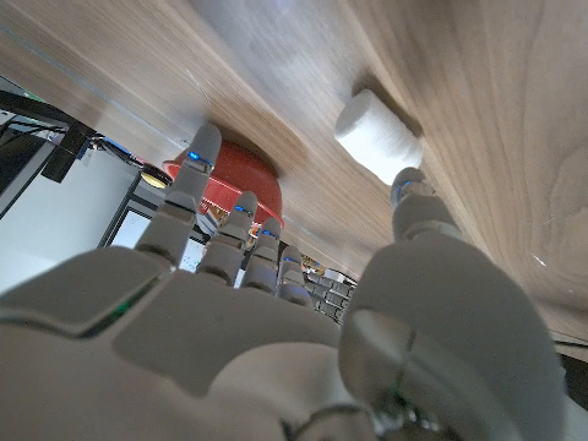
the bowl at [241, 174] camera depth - 11.6 inches.
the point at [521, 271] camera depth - 11.9 inches.
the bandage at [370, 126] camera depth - 6.1 inches.
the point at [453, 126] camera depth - 6.2 inches.
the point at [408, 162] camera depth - 6.7 inches.
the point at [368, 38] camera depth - 5.3 inches.
